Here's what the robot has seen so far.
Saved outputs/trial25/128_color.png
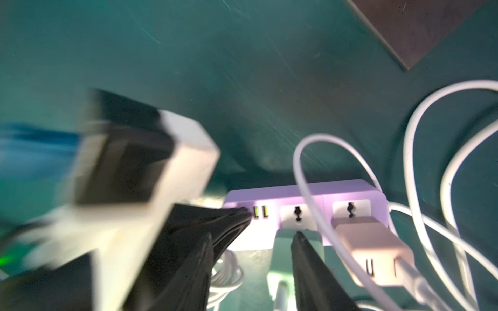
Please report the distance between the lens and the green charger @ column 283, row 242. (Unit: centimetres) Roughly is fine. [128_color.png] 14 cm
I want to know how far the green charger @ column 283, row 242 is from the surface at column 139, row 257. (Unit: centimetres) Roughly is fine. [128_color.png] 10 cm
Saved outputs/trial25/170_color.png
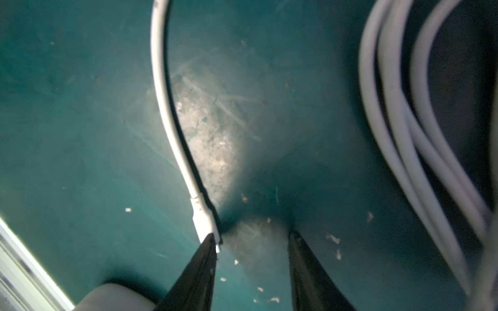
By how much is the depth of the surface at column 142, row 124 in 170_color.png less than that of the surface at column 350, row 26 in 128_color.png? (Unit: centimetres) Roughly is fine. 8 cm
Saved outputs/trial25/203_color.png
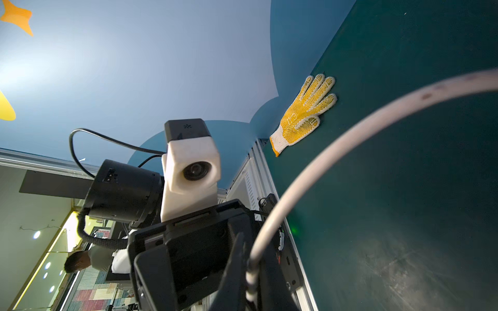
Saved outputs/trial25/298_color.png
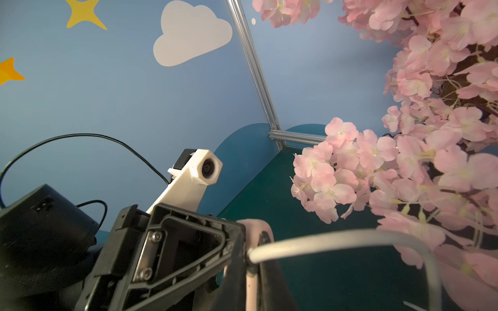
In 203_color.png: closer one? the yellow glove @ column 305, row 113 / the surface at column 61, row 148 the yellow glove @ column 305, row 113
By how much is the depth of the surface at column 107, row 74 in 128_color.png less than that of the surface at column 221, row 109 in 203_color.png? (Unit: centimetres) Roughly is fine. 33 cm
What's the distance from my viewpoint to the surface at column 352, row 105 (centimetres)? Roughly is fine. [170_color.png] 8 cm
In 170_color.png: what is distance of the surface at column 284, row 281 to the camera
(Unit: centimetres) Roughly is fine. 11 cm
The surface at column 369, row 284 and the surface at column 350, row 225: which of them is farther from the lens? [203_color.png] the surface at column 350, row 225
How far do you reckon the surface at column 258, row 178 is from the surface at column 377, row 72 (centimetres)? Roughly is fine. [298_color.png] 53 cm
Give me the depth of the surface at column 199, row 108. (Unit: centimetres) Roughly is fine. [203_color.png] 52 cm
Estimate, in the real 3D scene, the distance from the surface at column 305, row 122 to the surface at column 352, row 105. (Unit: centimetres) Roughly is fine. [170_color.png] 2 cm
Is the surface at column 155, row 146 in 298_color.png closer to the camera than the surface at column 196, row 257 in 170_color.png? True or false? false
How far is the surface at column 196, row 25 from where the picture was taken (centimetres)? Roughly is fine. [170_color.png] 8 cm
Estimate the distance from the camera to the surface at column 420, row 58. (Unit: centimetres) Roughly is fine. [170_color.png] 7 cm
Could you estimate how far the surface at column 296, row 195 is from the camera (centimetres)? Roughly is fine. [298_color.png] 25 cm
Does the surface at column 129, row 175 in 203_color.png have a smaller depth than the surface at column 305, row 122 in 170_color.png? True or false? false
